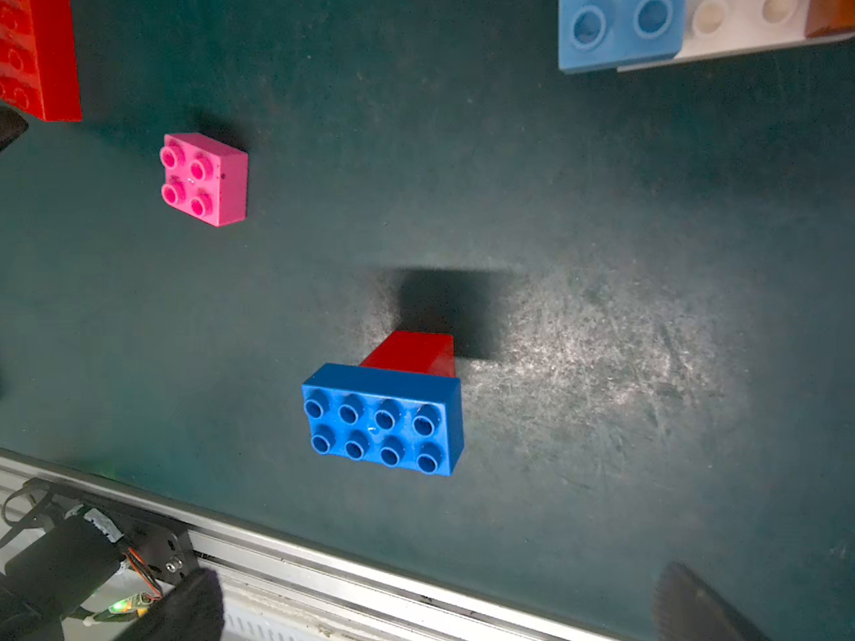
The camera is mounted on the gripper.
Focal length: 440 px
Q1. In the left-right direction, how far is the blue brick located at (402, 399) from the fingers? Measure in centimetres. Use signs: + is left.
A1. 0.9

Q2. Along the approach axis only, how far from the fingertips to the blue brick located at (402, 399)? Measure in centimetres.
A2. 8.1

